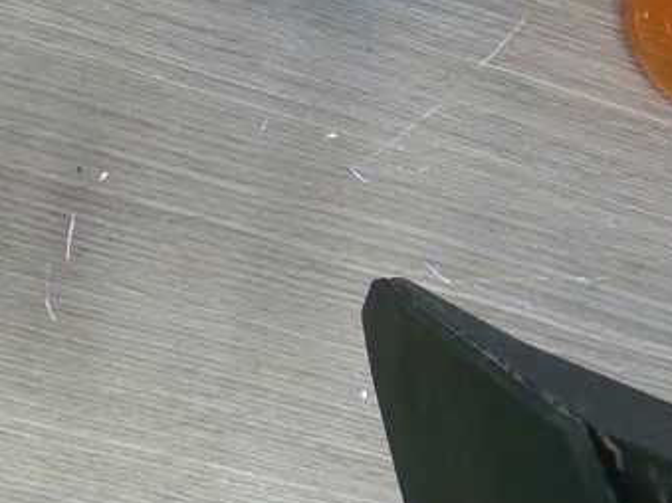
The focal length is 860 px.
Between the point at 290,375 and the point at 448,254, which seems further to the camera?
the point at 448,254

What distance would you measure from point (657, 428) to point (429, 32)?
0.272m

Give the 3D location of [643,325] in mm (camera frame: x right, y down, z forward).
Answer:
(116, 28, 374)

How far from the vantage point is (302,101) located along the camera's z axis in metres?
0.324

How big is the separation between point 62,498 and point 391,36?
0.687 ft

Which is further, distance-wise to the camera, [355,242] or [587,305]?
[587,305]

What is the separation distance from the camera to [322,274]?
0.326 metres

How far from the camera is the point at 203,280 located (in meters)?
0.309

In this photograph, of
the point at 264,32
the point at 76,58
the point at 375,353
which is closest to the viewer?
the point at 375,353

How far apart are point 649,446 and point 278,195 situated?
24.3 cm

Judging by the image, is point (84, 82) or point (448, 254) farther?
point (448, 254)

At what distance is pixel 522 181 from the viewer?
357 millimetres

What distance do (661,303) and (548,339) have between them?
0.168 ft

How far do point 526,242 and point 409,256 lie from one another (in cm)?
4.8

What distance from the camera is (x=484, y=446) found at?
110 mm

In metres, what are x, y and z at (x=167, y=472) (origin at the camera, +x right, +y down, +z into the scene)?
(-0.060, 0.078, 0.303)

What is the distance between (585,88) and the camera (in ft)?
1.208

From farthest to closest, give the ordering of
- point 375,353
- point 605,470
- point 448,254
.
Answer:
point 448,254 → point 375,353 → point 605,470

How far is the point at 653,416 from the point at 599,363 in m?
0.280

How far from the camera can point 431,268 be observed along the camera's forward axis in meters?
0.342

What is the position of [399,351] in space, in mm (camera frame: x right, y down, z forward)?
(9, 15, 141)

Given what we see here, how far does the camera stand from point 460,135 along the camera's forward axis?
0.348 meters

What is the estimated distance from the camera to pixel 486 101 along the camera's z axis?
352mm
